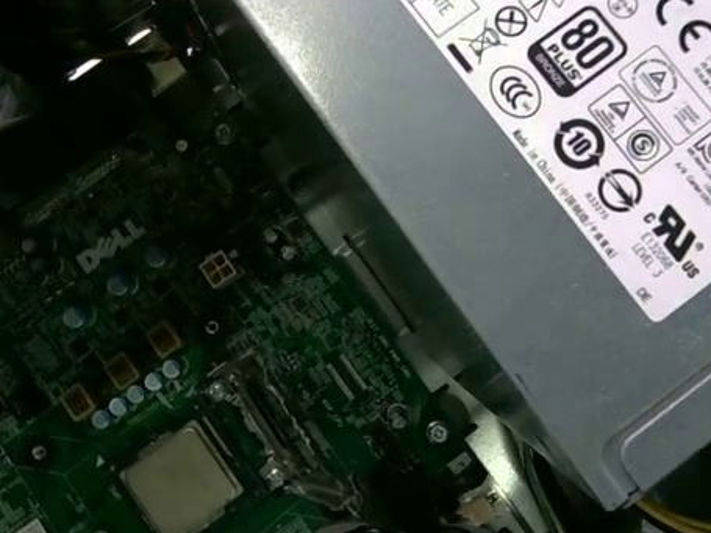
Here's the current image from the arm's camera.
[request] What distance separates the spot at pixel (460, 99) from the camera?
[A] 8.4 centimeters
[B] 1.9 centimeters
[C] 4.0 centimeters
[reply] A
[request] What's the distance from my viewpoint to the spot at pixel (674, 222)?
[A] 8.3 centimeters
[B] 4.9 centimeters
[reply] A
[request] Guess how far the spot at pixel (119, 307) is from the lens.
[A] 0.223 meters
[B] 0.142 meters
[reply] A
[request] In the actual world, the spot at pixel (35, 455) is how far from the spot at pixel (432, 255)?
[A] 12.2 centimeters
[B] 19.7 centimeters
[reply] B
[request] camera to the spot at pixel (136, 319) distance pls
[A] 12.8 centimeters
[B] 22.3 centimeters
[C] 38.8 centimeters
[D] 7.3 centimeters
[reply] B
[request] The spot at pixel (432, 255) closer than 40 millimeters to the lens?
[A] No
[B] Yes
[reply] A
